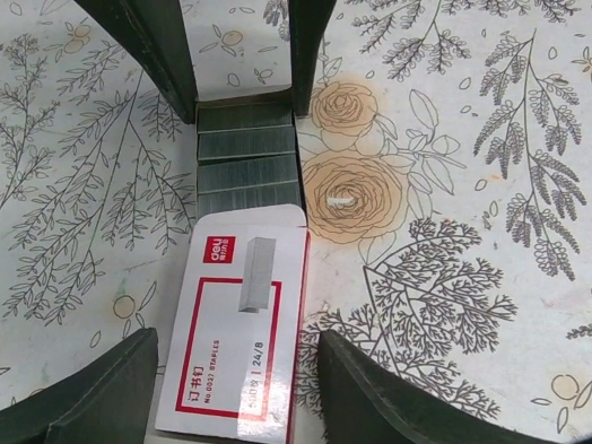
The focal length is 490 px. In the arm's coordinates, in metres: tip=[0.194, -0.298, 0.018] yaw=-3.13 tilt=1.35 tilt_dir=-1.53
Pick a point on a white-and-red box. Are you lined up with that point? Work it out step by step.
White-and-red box: pixel (228, 373)
Going straight down, the gripper lands at: (239, 337)
Error right in the image ~ -0.002 m
Error up in the image ~ -0.012 m
Image right, in the arm's axes = (cos(yaw), sin(yaw)) = (cos(-3.13), sin(-3.13)) = (-1.000, -0.012)
Image up, in the arm's axes = (-sin(yaw), cos(yaw)) = (0.012, -1.000)
Move = error right * image right + error up * image up = -0.002 * (-1.000, -0.012) + (-0.012) * (0.012, -1.000) = (0.002, 0.012) m
Goal = tip + move = (0.194, -0.298) + (0.002, 0.012) = (0.196, -0.286) m
Distance to move = sqrt(0.002**2 + 0.012**2) = 0.012 m
Lined up (within 0.02 m)? 0.012 < 0.02, so yes
